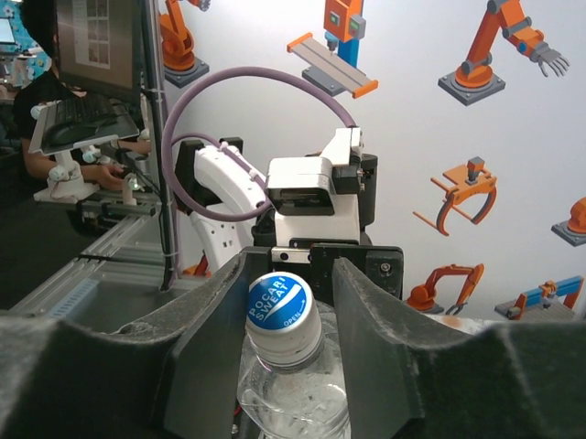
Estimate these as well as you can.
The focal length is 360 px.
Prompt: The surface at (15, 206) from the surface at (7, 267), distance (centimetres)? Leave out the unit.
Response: 103.9

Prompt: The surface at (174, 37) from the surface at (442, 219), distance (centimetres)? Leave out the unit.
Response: 67.9

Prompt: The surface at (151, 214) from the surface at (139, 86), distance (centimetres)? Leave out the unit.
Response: 73.7

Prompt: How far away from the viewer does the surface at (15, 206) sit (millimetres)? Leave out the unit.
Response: 2944

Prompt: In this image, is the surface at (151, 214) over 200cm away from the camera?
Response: No.

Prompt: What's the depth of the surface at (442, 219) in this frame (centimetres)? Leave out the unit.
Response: 80.6

